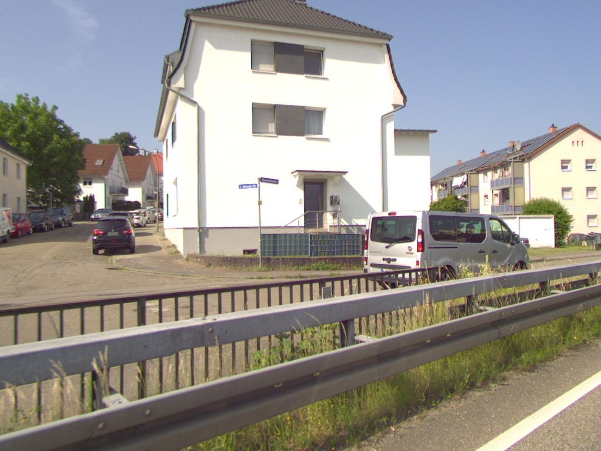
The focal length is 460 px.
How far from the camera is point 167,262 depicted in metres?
17.4

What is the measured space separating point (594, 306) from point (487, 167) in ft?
168

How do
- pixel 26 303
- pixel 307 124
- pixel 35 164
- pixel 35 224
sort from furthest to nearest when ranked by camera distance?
pixel 35 164, pixel 35 224, pixel 307 124, pixel 26 303

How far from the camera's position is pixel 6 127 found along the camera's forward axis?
47816 millimetres

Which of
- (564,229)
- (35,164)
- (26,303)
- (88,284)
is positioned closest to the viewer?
(26,303)

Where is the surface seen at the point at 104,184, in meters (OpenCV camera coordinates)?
(-29.62, -5.93, 67.67)

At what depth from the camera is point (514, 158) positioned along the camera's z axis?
152ft

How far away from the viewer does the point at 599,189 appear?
45.8 meters

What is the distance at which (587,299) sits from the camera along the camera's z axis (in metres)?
6.37

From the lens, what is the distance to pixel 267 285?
12702 mm

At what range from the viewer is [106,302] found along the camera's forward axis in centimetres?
1001

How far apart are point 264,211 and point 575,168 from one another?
37.9 metres

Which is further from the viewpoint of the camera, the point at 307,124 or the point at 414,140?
the point at 414,140

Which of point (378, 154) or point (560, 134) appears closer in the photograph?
point (378, 154)

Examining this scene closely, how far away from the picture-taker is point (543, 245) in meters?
35.2

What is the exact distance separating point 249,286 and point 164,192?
19238 mm

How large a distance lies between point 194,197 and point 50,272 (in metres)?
6.75

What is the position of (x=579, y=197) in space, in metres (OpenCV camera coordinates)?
(26.76, -2.65, 45.61)

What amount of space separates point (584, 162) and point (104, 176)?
200ft

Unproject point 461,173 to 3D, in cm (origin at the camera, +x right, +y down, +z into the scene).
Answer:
(2033, -634, 5922)

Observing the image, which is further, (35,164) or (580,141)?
(35,164)

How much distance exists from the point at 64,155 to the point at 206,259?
42.6 meters

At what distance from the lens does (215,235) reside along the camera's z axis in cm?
1973
